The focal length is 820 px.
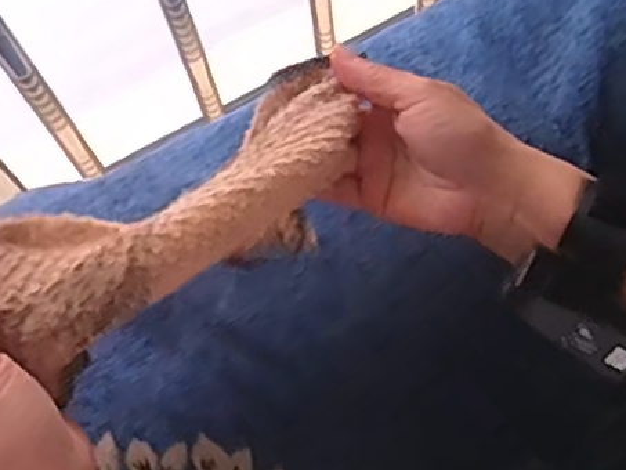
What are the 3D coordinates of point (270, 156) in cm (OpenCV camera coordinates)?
(-1.9, -3.7, 38.9)

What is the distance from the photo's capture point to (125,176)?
1.922 feet

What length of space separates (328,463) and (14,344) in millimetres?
270

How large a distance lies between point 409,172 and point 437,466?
0.899 ft

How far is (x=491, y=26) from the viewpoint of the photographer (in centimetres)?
59.9

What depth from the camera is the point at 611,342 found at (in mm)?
352

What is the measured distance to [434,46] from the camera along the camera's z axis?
598 millimetres

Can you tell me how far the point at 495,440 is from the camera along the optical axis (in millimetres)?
629

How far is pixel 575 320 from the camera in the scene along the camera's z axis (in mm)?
353

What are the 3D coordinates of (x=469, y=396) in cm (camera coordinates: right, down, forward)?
(11.7, 11.9, 60.2)

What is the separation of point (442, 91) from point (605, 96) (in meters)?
0.223

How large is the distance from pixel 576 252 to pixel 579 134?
215 mm

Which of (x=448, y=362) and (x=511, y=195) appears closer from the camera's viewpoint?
(x=511, y=195)

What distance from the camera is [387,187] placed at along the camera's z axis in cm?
43.3

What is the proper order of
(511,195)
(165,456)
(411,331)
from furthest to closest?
(411,331)
(165,456)
(511,195)

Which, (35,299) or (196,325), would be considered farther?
(196,325)

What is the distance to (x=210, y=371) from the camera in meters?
0.505

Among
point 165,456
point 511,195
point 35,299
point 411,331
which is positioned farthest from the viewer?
point 411,331

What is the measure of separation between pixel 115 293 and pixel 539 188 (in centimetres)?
19.8

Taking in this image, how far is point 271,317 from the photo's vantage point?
0.512m

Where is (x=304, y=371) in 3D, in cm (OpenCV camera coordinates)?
(-0.4, 8.5, 51.8)

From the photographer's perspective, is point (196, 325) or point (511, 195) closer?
point (511, 195)
